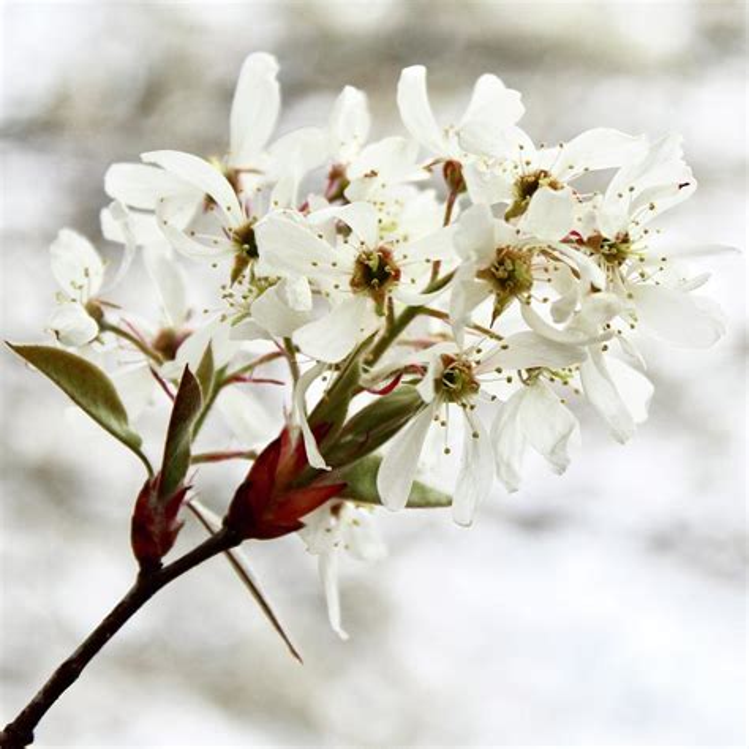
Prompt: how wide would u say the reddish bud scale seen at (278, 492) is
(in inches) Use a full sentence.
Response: The real width of the reddish bud scale seen at (278, 492) is roughly 0.3 in.

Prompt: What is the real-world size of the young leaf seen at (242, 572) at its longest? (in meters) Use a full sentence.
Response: The actual length of the young leaf seen at (242, 572) is close to 0.021 m.

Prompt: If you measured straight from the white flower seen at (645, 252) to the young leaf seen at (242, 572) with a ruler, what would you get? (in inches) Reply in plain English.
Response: Straight-line distance, the white flower seen at (645, 252) to the young leaf seen at (242, 572): 2.2 in.

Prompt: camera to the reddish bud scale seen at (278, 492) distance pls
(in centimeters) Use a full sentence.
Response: The distance from the camera to the reddish bud scale seen at (278, 492) is 20.5 cm.

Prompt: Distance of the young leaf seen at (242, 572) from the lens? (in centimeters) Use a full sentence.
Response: Seen from the camera, the young leaf seen at (242, 572) lies at a depth of 21.3 cm.

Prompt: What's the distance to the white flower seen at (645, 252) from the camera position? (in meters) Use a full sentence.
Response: The z-distance from the camera to the white flower seen at (645, 252) is 0.203 m.

